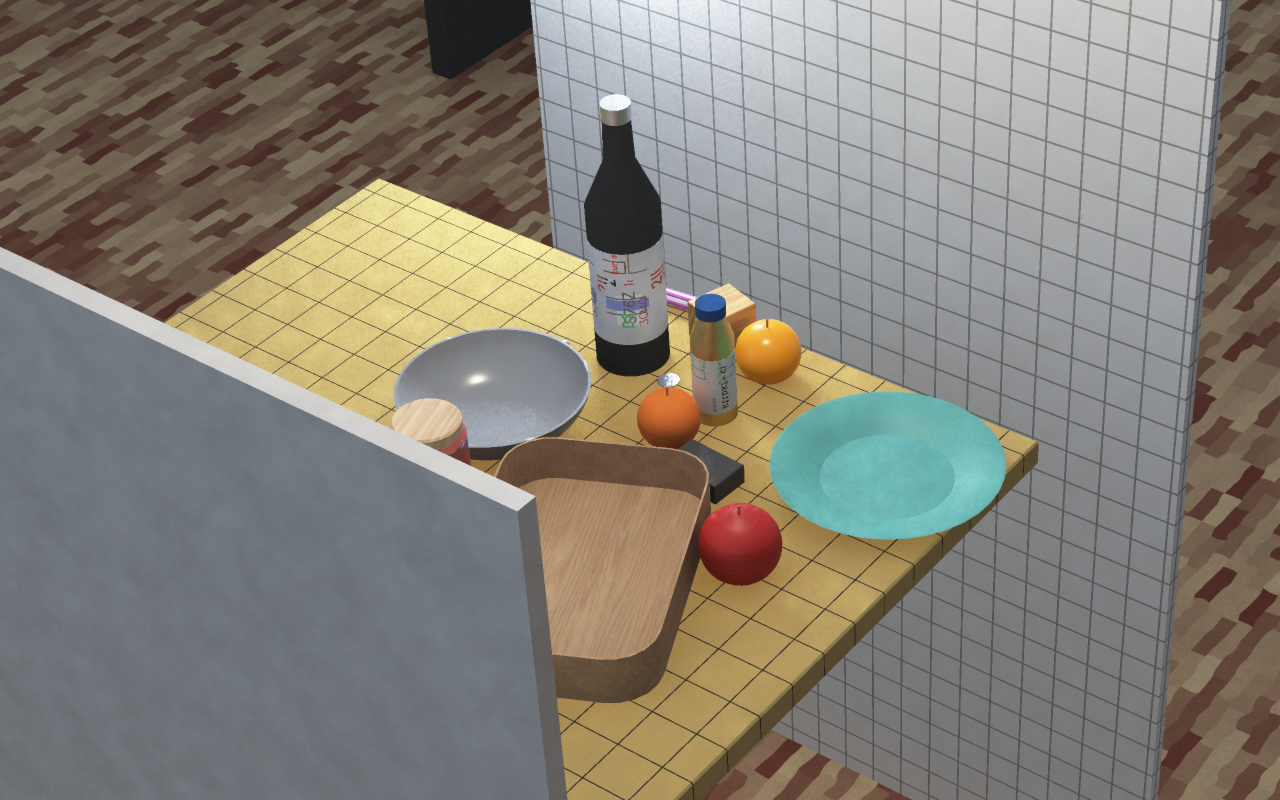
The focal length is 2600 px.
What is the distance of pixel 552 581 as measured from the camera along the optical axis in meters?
2.398

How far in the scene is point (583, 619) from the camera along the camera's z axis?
235.4cm

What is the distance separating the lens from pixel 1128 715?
309.8cm

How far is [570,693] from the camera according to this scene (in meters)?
2.272

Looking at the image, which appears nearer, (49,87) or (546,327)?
(546,327)

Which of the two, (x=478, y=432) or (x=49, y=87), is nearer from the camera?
(x=478, y=432)

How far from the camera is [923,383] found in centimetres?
302.4

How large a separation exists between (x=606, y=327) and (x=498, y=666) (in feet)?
2.443

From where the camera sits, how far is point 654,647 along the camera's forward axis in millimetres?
2257

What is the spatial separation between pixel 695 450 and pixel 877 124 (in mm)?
537

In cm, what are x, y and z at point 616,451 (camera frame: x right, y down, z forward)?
(-2.2, 4.9, 248.1)

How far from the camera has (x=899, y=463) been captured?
2.504m

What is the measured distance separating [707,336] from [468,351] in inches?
10.71

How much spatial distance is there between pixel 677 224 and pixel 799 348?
0.583 m

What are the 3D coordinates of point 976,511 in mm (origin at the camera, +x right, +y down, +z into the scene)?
(313, 104, 2415)

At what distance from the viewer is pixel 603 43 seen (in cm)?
306.6

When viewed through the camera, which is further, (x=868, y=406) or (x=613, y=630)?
(x=868, y=406)

